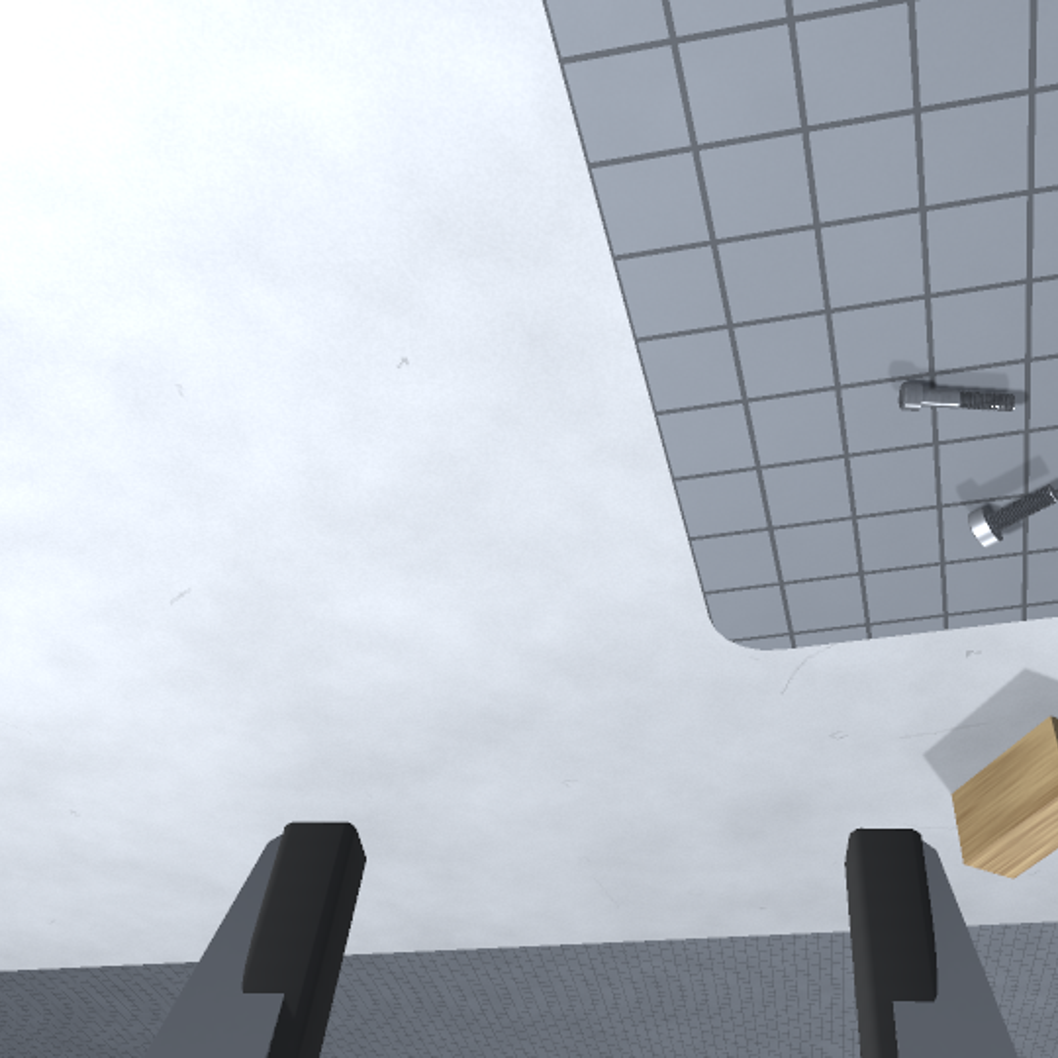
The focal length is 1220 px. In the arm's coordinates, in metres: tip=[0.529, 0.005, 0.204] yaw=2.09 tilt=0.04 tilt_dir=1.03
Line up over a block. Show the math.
Block: at (1035, 798)
Going straight down, the gripper lands at: (642, 129)
Offset right in the picture ≈ 0.107 m
Offset up in the picture ≈ -0.196 m
Picture right, in the arm's axes = (cos(yaw), sin(yaw)) = (cos(2.09), sin(2.09)) = (-0.496, 0.868)
Picture up, in the arm's axes = (-sin(yaw), cos(yaw)) = (-0.868, -0.496)
Move = offset right * picture right + offset up * picture up = 0.107 * (-0.496, 0.868) + (-0.196) * (-0.868, -0.496) = (0.117, 0.190) m
Target = tip + move = (0.529, 0.005) + (0.117, 0.190) = (0.646, 0.195) m
Distance to move = sqrt(0.117^2 + 0.190^2) = 0.223 m
Lined up before the move (within 0.02 m)? 0.223 >= 0.02, so no
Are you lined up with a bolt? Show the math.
Bolt: at (951, 398)
Going straight down, the gripper lands at: (642, 129)
Offset right in the picture ≈ 0.066 m
Offset up in the picture ≈ -0.061 m
Picture right, in the arm's axes = (cos(yaw), sin(yaw)) = (cos(2.09), sin(2.09)) = (-0.496, 0.868)
Picture up, in the arm's axes = (-sin(yaw), cos(yaw)) = (-0.868, -0.496)
Move = offset right * picture right + offset up * picture up = 0.066 * (-0.496, 0.868) + (-0.061) * (-0.868, -0.496) = (0.020, 0.088) m
Target = tip + move = (0.529, 0.005) + (0.020, 0.088) = (0.549, 0.093) m
Distance to move = sqrt(0.020^2 + 0.088^2) = 0.090 m
Lined up (within 0.02 m)? 0.090 >= 0.02, so no
